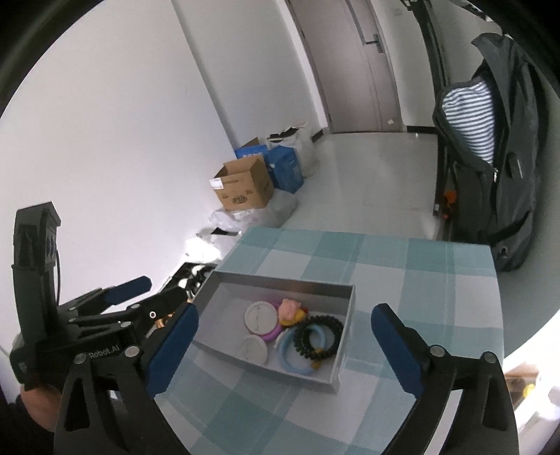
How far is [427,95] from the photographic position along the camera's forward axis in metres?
1.344

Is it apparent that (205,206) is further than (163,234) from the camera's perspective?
Yes

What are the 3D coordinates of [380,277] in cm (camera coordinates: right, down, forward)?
(12.2, 4.5, 25.9)

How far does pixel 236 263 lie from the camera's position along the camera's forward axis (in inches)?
14.26

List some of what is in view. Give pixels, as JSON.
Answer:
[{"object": "light blue ring", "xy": [290, 355]}, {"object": "grey open box", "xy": [345, 309]}, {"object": "black bead bracelet", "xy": [331, 331]}]

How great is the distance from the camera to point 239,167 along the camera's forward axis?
3.624ft

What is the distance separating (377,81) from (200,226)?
2073 millimetres

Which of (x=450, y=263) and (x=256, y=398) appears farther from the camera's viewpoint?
(x=450, y=263)

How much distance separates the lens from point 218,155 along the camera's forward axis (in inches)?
44.19

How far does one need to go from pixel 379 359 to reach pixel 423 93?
2.276 m

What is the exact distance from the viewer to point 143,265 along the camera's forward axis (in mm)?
858

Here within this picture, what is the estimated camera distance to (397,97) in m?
1.550

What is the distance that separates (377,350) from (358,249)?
0.157 m

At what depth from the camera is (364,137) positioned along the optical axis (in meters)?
1.876

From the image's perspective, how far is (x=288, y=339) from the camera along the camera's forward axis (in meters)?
0.221

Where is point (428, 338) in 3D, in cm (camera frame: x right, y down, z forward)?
(15.1, 10.2, 17.5)

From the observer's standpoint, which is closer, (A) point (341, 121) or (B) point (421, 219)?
(B) point (421, 219)

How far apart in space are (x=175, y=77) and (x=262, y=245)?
107.0 cm
